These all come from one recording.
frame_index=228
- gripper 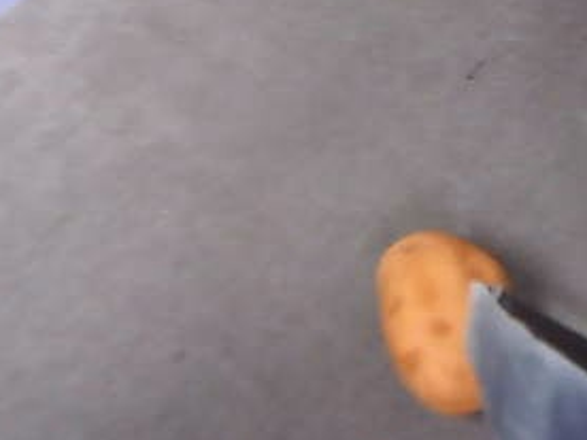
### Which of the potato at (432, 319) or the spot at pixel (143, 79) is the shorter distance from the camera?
The potato at (432, 319)

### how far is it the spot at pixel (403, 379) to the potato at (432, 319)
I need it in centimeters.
5.2 cm

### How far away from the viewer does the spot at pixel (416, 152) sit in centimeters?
55.8 cm

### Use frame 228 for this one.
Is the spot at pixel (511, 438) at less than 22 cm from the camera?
Yes

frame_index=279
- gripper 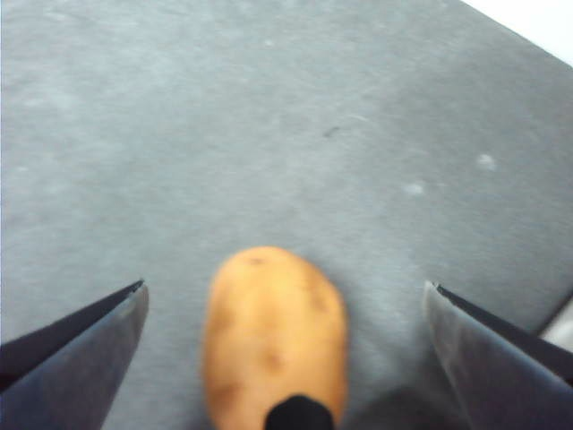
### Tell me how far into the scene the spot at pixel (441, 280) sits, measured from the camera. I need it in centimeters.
23.1 cm

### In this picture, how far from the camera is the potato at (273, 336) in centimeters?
15.5 cm

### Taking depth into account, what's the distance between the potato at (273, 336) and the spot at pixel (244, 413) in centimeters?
2.9 cm

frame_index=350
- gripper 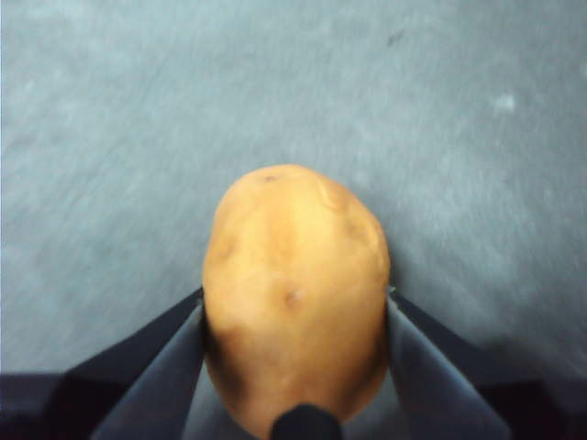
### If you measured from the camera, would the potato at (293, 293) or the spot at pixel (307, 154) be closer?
The potato at (293, 293)

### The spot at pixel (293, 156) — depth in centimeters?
19.2 cm

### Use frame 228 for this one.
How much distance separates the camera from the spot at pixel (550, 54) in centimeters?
57.0 cm

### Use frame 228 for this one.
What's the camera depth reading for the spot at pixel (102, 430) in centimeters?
51.6 cm

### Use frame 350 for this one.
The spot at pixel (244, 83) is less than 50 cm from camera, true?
Yes

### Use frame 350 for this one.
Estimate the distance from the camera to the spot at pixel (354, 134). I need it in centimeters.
20.0 cm

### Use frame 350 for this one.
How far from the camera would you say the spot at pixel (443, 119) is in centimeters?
20.8 cm

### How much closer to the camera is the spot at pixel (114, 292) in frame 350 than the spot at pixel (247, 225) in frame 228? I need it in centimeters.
40.1 cm

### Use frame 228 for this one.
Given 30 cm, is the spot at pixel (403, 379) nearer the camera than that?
No

